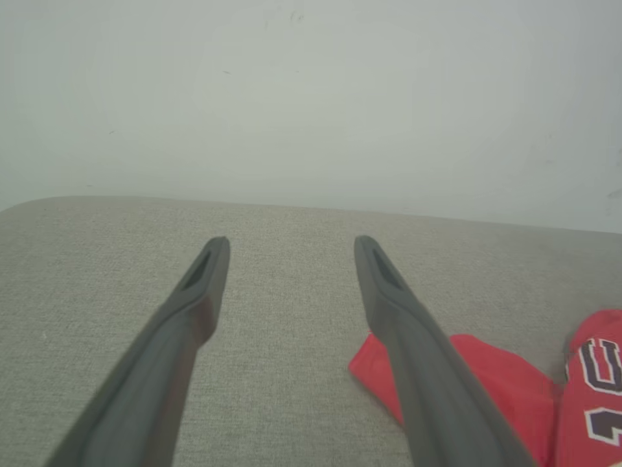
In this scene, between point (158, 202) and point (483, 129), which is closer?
point (158, 202)

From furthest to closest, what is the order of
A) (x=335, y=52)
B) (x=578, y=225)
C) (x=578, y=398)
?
(x=578, y=225) → (x=335, y=52) → (x=578, y=398)

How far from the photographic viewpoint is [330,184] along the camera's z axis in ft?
2.052

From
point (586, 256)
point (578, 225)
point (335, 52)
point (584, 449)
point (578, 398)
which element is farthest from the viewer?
point (578, 225)

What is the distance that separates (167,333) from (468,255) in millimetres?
390

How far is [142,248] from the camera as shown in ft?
1.086

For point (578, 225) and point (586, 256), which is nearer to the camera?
point (586, 256)

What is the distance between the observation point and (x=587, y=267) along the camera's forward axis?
0.404 meters

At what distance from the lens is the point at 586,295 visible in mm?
348

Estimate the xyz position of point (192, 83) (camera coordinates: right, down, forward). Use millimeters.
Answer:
(-199, -250, 513)

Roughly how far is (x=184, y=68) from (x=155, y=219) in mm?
275

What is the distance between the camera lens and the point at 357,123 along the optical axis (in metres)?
0.566

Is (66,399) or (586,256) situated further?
(586,256)

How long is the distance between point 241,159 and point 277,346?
421 millimetres

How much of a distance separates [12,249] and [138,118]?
312 mm

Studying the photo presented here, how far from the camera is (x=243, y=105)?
0.537 m

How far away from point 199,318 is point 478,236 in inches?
17.58

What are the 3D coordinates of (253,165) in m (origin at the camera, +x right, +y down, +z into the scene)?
(-0.109, -0.130, 0.593)

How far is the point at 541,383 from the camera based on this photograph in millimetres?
227

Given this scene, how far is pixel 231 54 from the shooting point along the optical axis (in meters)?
0.494

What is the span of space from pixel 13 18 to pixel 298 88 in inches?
17.97

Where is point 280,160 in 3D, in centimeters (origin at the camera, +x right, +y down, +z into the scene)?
(-5.9, -13.8, 59.2)

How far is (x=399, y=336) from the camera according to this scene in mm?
73
